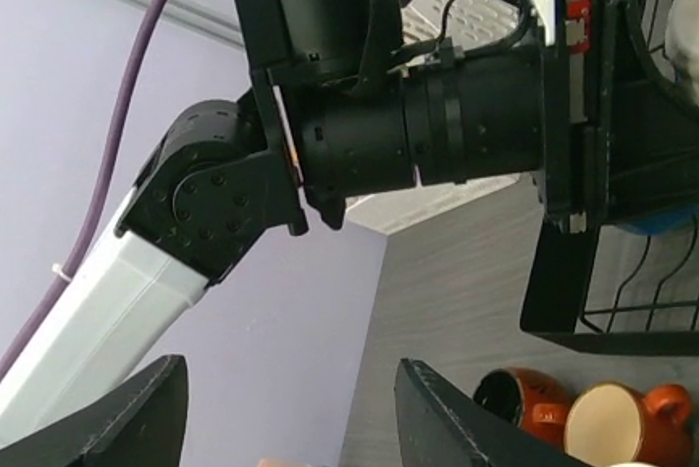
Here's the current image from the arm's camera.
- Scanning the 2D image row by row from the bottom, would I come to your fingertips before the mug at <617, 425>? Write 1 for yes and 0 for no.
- 0.
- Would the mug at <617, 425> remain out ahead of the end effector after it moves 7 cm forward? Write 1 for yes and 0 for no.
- 1
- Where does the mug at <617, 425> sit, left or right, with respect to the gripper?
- Confirmed: right.
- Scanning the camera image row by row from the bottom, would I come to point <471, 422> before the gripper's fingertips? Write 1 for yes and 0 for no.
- 1.
